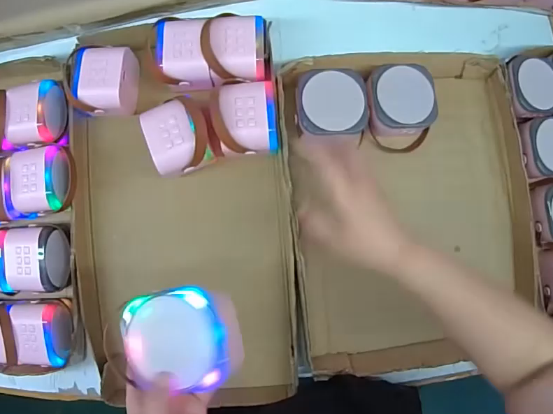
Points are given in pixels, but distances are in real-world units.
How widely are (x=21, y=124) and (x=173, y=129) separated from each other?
21.7 cm

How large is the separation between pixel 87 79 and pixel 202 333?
0.370 m

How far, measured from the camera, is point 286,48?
592mm

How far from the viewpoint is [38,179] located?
0.497 metres

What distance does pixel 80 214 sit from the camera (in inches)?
21.73

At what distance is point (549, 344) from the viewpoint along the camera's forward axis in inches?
13.08

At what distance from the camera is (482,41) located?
607 mm

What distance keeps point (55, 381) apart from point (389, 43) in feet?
2.398

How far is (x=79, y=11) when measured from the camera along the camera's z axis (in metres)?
0.566

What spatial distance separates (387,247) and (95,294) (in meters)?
0.415

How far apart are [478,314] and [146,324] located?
29.2 cm

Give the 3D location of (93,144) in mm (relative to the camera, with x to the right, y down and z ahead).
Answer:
(-268, -92, 589)

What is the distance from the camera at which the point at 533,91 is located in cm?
53.7

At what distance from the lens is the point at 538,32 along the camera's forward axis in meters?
0.607

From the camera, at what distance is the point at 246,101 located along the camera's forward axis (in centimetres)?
50.7

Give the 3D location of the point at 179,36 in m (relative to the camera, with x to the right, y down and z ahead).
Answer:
(-0.122, -0.219, 0.510)

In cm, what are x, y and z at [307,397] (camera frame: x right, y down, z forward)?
(4.5, 25.9, 54.4)
